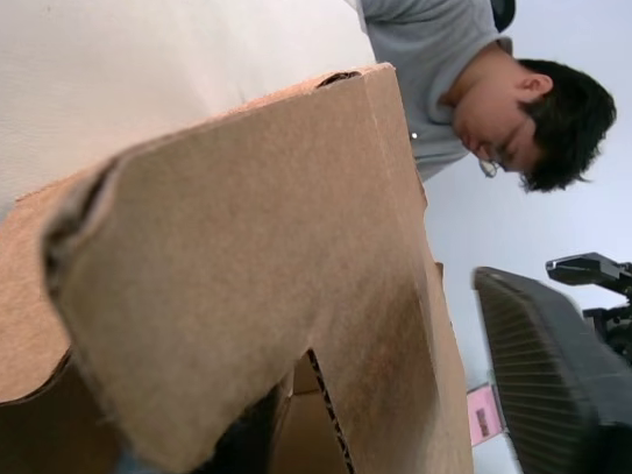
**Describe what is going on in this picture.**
A brown object with open flaps fills much of the view, next to a pale surface. Someone with dark hair, glasses and a grey top is looking down in the background, and the whole view is tilted. A dark ridged gripper finger sticks in from the right.

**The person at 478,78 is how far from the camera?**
86.3 cm

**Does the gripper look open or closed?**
I can't tell, because only one dark ridged finger is clearly in view.

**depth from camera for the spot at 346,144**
6.8 cm

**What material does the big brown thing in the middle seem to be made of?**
Corrugated cardboard

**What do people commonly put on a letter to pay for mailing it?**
A postage stamp

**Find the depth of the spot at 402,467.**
7.5 cm

